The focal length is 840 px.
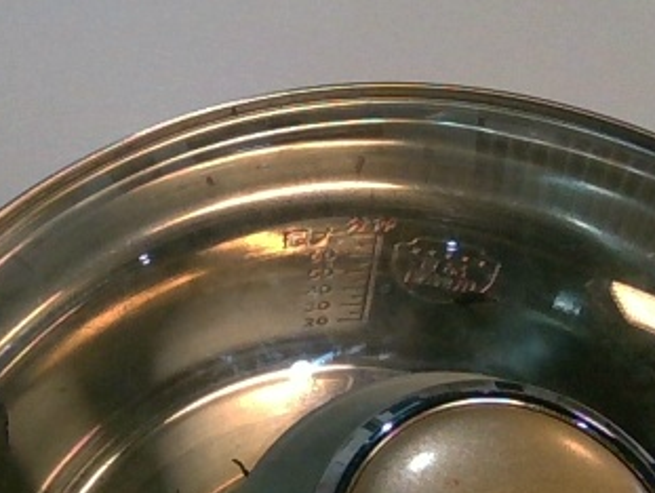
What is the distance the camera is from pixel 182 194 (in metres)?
0.192

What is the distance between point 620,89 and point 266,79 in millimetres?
172

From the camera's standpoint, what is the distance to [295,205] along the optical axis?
20.0 centimetres

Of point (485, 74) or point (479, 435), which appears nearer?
point (479, 435)

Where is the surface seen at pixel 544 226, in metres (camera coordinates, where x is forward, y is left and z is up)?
(0.201, -0.051, 0.005)

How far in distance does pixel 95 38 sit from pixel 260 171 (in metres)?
0.263

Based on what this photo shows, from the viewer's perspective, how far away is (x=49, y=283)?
18.2 centimetres

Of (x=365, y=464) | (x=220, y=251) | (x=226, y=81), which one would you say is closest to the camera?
(x=365, y=464)

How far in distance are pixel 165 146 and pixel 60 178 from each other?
0.080 feet

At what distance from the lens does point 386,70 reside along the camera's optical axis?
0.416m

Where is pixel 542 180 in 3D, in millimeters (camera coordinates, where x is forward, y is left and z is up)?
(199, -50, 15)

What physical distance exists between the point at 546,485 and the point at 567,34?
0.383m

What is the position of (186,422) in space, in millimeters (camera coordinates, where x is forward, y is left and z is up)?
(221, 37, -46)

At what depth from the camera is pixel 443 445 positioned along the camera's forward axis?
0.094 metres

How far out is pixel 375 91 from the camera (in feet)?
0.650

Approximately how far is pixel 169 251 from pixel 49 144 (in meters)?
0.211

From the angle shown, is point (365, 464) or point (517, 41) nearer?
point (365, 464)

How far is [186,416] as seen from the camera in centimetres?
22.0

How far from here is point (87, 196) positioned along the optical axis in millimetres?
186

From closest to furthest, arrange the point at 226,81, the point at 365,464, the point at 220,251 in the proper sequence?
1. the point at 365,464
2. the point at 220,251
3. the point at 226,81

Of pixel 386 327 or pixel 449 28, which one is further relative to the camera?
pixel 449 28

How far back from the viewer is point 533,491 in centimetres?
9.2
